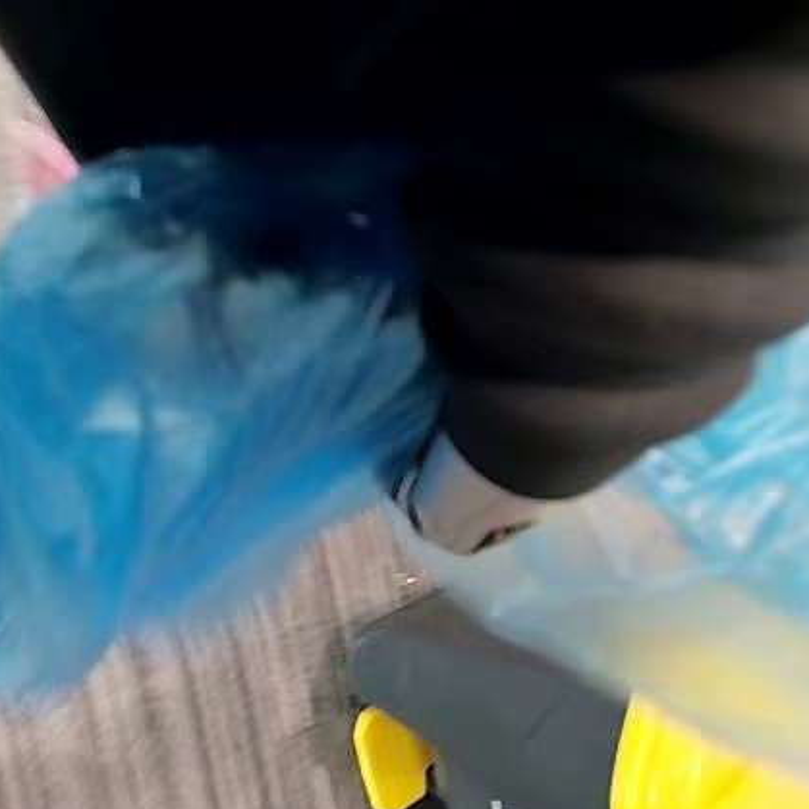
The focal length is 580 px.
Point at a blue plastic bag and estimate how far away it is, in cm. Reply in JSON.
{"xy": [199, 385], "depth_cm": 7.8}
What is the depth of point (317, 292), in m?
0.076
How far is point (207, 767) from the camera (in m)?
0.607
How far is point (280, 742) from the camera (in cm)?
65.0
